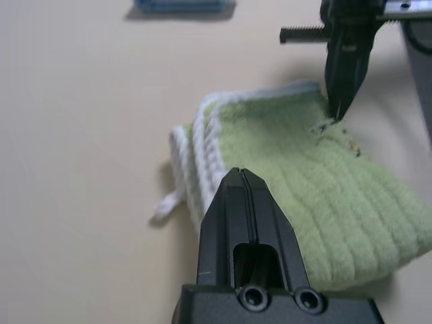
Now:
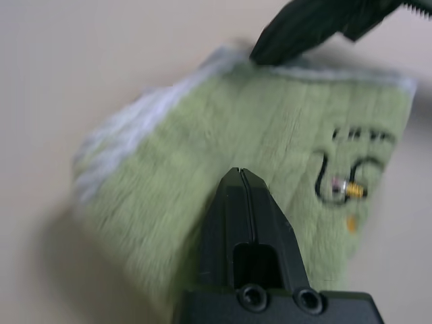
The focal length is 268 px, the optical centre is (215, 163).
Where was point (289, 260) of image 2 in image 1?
on the gripper
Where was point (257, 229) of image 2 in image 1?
on the gripper
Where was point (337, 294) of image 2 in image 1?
on the gripper
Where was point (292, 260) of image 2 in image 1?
on the gripper
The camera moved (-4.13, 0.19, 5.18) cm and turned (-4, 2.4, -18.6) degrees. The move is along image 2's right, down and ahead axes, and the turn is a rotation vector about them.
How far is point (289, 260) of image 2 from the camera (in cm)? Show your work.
Match in image 1: it moves with the camera, so can't triangulate
Depth ≈ 10.4 cm
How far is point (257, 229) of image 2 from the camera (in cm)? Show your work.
Match in image 1: it moves with the camera, so can't triangulate
Depth ≈ 11.6 cm
